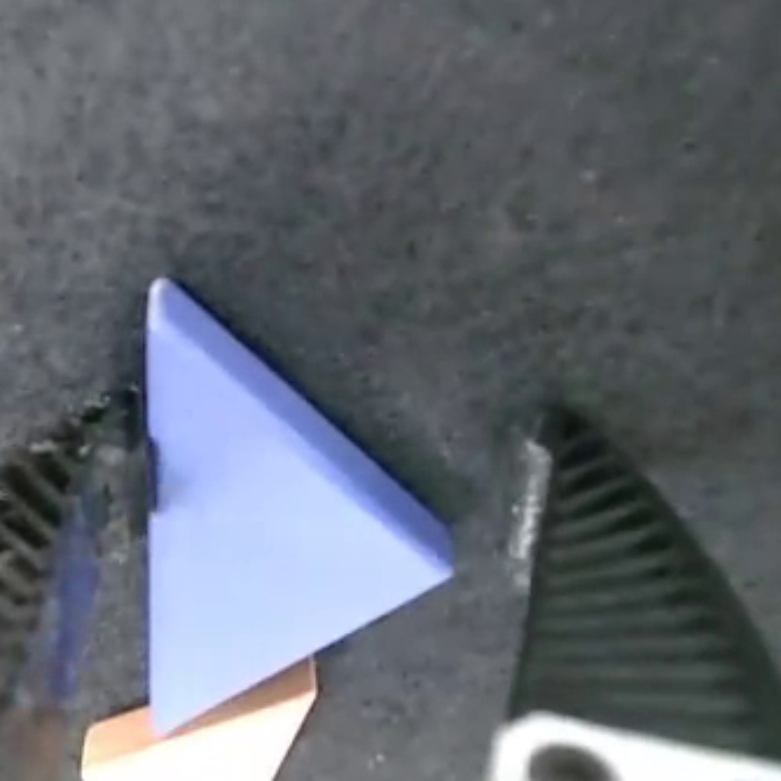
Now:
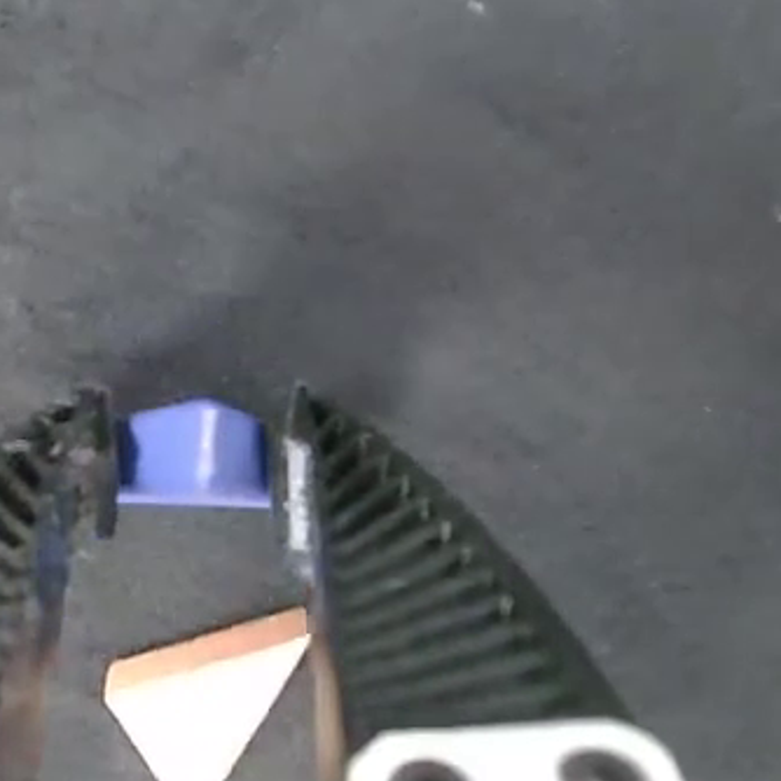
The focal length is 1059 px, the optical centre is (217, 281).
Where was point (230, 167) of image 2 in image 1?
[139, 141]
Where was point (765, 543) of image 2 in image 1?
out of view
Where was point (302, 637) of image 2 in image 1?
[309, 694]
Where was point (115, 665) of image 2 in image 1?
[94, 728]
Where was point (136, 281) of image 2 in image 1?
[40, 300]
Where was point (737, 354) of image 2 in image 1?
out of view
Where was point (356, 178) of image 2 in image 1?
[316, 141]
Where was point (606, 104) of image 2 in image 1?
[669, 2]
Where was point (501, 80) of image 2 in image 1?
out of view
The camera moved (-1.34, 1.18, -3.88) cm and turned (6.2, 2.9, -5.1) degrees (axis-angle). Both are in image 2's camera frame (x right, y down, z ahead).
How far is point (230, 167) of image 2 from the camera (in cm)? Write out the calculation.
Match in image 1: (139, 141)
Lens distortion: small
Corrected for the turn = (139, 141) rotated by (-6.2, -2.9, 5.1) degrees = (93, 247)
Shift in x = 93 − 230 = -137 px
Pixels from centre = 93 − 217 = -124 px
Depth = (focal length × move right − pixels from centre × move ahead) / shift = (1059 × (-1.34) − (-124) × (-3.88)) / (-137) = (-1419.06 − 481.12) / (-137) = -1900.18 / (-137) = 13.9 cm
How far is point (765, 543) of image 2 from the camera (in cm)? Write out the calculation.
Match in image 1: out of view, so can't triangulate
Estimated depth ≈ 16.4 cm
